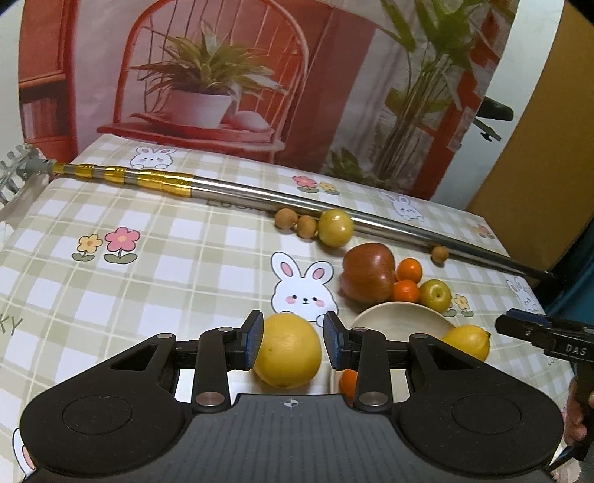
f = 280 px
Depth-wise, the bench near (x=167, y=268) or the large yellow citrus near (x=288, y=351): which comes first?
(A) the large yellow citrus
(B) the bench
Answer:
(A) the large yellow citrus
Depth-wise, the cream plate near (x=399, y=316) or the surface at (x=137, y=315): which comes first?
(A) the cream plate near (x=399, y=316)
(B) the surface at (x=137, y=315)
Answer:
(B) the surface at (x=137, y=315)
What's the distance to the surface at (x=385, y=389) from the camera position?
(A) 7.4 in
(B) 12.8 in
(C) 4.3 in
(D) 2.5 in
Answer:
(D) 2.5 in
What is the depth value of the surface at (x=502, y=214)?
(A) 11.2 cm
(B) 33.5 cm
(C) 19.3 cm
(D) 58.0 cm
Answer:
(D) 58.0 cm
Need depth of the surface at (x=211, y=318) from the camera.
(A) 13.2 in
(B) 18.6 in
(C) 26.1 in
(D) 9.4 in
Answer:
(D) 9.4 in
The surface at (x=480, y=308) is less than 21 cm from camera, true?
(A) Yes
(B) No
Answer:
(B) No
